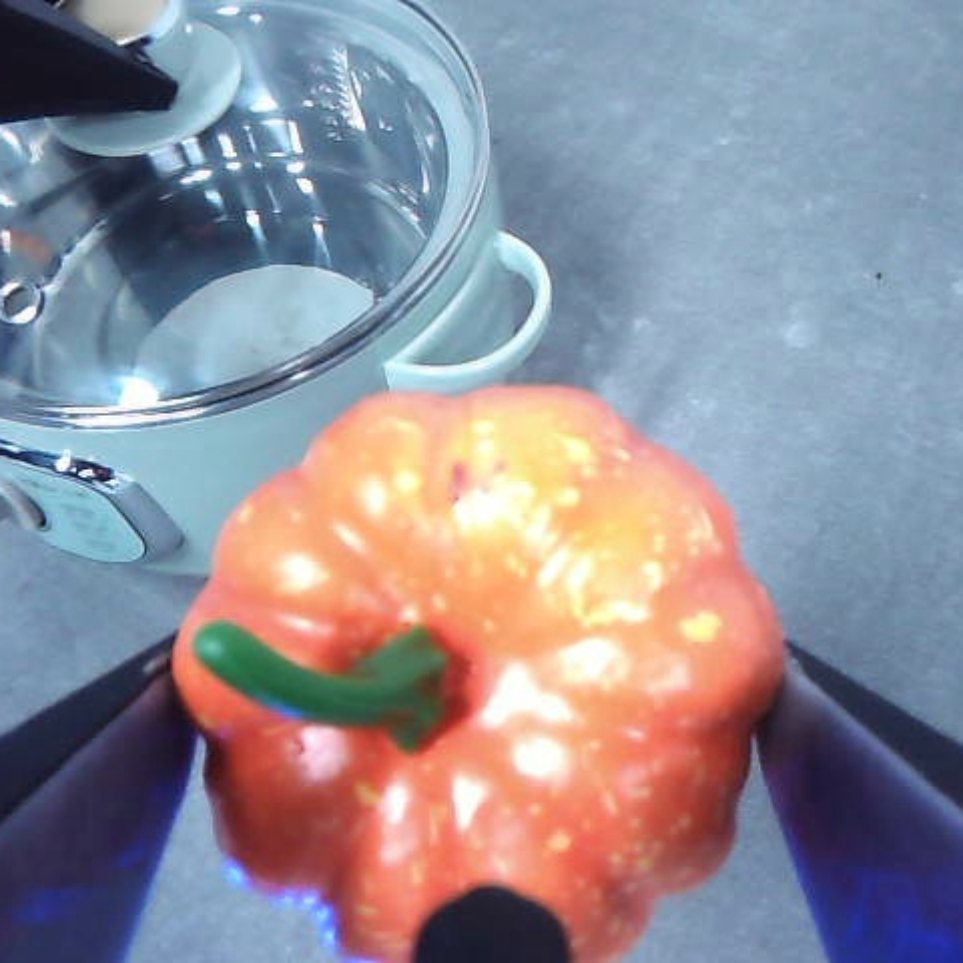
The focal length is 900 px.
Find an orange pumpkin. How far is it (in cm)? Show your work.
Location: (502, 665)
Edges: (175, 675), (779, 675)
Size in pixels = 779 − 175 = 604 px
True size ≈ 6.6 cm
Depth = focal length × true size / size in pixels = 900 × 6.6 / 604 = 9.8 cm
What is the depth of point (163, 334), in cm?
45.2
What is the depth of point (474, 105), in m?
0.344
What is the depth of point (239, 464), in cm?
30.9
